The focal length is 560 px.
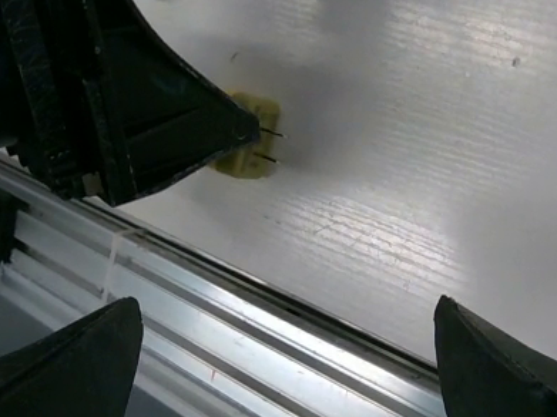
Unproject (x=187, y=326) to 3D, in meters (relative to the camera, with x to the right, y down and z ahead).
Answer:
(-0.055, 0.071, 0.335)

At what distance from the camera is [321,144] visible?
0.925 feet

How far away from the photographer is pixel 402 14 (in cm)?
25.7

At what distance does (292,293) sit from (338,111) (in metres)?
0.097

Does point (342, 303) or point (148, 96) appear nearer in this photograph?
point (148, 96)

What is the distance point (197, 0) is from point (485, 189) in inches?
7.52

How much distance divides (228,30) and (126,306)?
0.210 meters

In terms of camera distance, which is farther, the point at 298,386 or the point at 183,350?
the point at 183,350

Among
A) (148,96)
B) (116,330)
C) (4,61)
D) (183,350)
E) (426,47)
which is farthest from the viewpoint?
(183,350)

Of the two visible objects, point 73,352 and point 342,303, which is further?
point 342,303

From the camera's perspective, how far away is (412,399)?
0.260 meters

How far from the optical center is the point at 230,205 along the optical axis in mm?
315

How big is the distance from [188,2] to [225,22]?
3.0 cm

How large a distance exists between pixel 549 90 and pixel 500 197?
1.84 inches

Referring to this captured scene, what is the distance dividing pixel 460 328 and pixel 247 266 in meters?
0.200

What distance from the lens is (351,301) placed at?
0.276 meters

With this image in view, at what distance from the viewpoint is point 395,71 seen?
260 mm

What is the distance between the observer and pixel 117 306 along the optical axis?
0.135 m

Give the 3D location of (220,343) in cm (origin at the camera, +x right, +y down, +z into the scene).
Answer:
(-3.4, 7.8, 32.2)

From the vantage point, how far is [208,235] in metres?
0.324

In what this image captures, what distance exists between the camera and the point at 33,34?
0.187 m

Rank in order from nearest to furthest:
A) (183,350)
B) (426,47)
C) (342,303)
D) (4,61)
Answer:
1. (4,61)
2. (426,47)
3. (342,303)
4. (183,350)

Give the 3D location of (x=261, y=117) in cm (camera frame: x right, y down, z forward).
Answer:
(-0.9, -4.7, 29.4)
